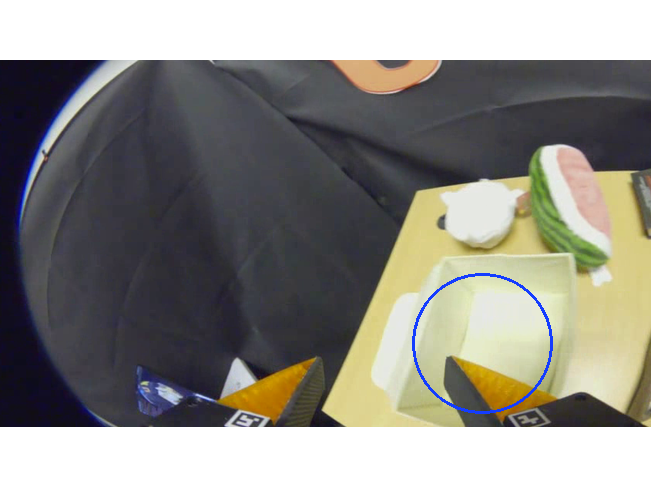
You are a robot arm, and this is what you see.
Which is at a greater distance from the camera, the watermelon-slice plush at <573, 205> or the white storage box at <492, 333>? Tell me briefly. Looks like the white storage box.
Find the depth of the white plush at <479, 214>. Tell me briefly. 0.416 metres or so.
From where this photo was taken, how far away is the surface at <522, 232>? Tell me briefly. Close to 0.408 metres.
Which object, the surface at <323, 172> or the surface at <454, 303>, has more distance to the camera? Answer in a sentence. The surface at <323, 172> lies farther out.
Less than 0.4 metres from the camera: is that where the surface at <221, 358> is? no
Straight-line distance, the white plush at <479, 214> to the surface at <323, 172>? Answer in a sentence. That's roughly 0.617 metres.
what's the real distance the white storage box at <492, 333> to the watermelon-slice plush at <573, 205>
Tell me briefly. About 0.289 metres, straight-line.
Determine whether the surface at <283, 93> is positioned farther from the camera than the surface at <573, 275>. yes
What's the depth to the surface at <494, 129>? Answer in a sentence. The camera is 0.493 metres from the surface at <494, 129>.
